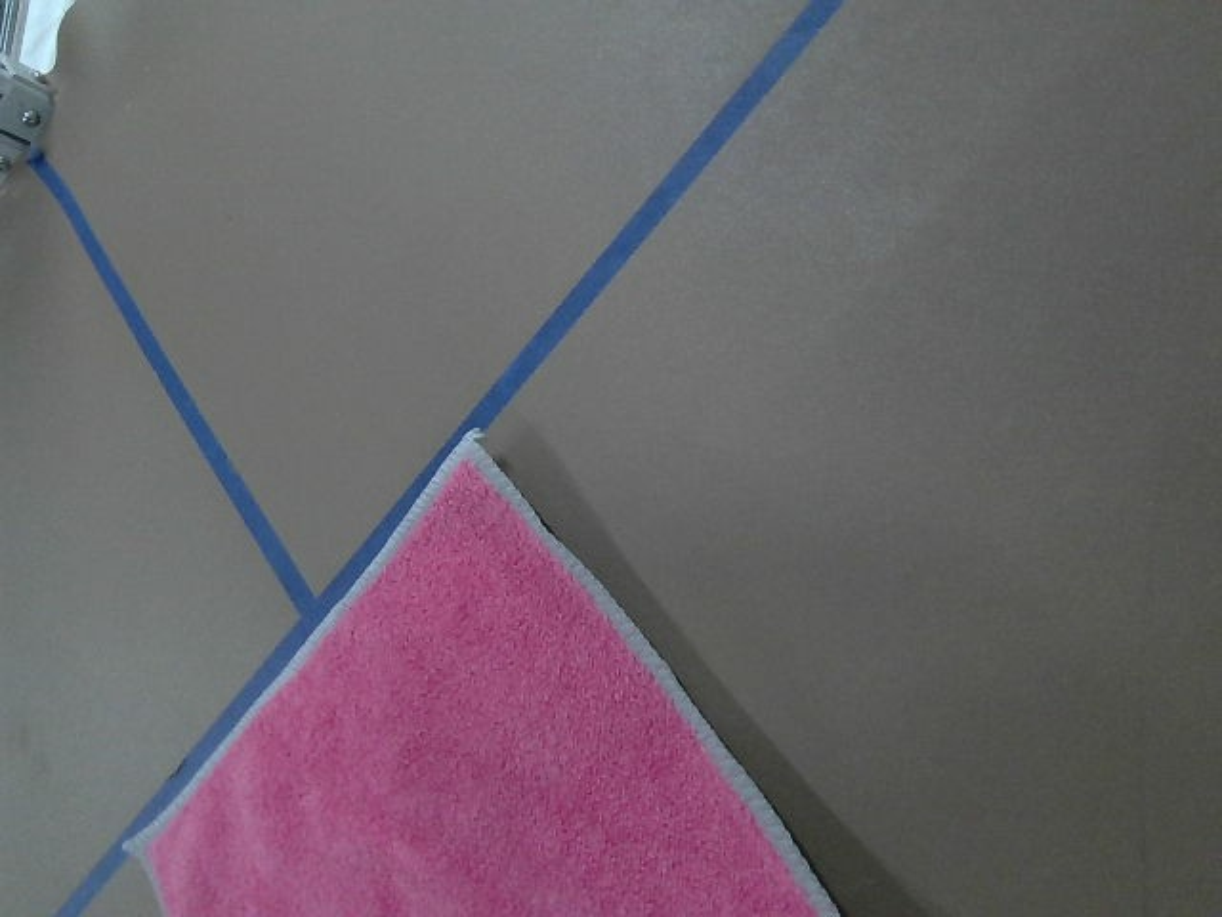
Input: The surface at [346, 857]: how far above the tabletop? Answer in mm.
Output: 0 millimetres
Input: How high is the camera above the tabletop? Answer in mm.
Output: 256 millimetres
